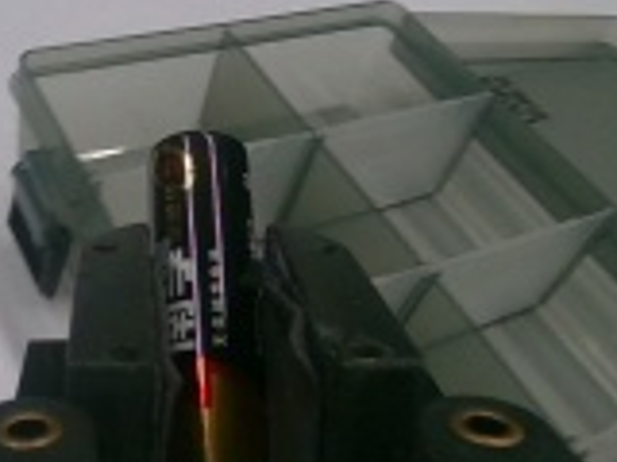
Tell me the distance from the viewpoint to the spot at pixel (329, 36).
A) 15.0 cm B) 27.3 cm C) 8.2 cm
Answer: B) 27.3 cm
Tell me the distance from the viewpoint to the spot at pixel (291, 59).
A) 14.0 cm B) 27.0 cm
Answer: B) 27.0 cm
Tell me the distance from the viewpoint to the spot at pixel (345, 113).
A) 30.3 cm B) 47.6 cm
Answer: A) 30.3 cm
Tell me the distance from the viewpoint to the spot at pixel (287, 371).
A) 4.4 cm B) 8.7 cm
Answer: B) 8.7 cm
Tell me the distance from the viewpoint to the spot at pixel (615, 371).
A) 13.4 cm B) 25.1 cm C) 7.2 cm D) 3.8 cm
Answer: B) 25.1 cm
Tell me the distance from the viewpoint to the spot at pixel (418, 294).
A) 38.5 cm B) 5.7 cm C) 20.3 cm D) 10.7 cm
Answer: C) 20.3 cm
